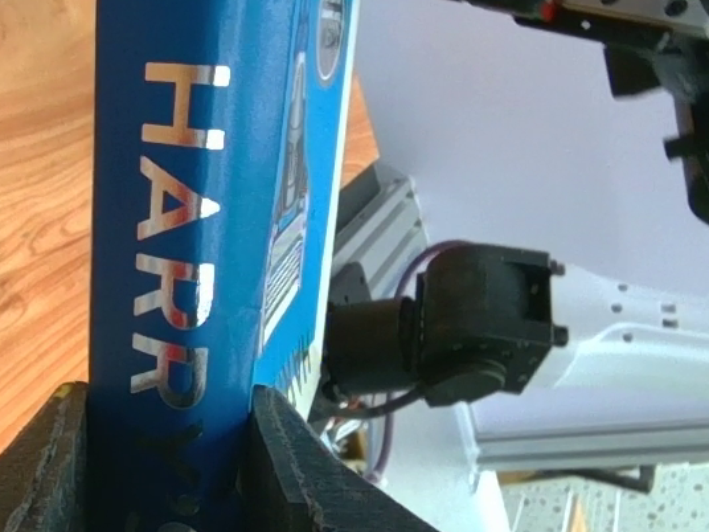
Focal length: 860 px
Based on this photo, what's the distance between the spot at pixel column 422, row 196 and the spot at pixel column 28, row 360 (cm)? 58.6 centimetres
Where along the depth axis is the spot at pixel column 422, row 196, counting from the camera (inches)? 34.5 inches
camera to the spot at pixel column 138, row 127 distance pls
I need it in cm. 10.9 centimetres
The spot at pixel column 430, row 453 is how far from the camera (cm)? 78.2 centimetres
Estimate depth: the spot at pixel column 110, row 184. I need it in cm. 11.1 centimetres
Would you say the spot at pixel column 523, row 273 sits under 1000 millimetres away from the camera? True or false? True
